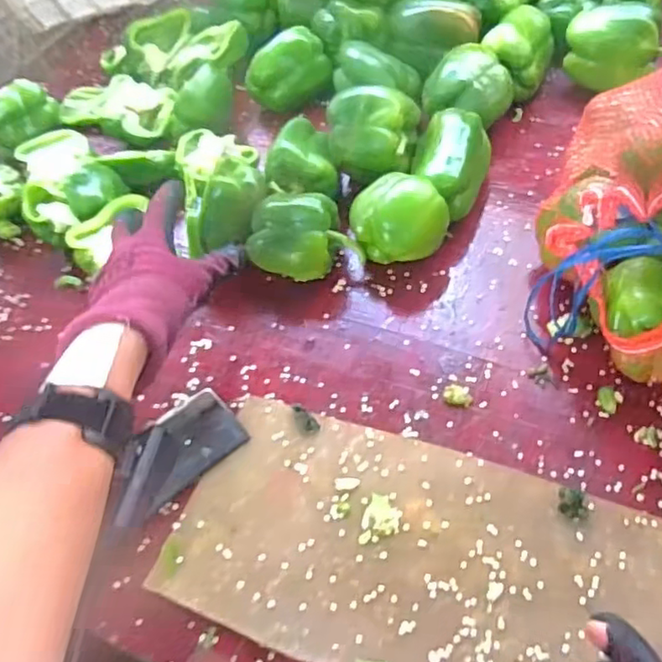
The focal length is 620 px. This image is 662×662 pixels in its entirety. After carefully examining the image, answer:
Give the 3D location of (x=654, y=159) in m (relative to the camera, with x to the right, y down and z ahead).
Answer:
(0.227, -0.120, 0.402)

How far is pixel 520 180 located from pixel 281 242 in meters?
0.280

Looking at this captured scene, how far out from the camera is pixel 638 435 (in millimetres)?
488

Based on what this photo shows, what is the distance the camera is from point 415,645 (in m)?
0.437

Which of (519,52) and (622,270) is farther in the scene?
(519,52)

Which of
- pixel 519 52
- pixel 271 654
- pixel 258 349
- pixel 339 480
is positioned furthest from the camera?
pixel 519 52

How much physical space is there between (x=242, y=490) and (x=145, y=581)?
93 millimetres

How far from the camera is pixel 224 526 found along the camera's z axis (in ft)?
1.677

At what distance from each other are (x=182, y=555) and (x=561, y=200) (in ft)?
1.419

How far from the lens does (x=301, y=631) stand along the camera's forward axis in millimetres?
456

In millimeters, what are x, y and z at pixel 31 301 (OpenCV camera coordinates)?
(-299, -32, 675)

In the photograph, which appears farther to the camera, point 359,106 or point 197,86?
point 197,86

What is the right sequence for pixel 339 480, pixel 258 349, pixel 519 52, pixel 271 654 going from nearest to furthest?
pixel 271 654 < pixel 339 480 < pixel 258 349 < pixel 519 52

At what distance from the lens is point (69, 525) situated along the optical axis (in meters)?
0.340

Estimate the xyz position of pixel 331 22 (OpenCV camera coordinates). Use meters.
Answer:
(0.003, -0.379, 0.749)

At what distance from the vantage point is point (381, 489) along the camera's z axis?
0.496 metres

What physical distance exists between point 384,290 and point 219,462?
0.223 m

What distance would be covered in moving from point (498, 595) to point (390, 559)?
3.26 inches

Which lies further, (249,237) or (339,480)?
(249,237)

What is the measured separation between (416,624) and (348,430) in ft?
0.520

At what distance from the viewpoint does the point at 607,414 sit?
502 millimetres

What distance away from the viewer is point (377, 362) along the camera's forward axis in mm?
573

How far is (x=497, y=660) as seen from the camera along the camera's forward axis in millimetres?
418
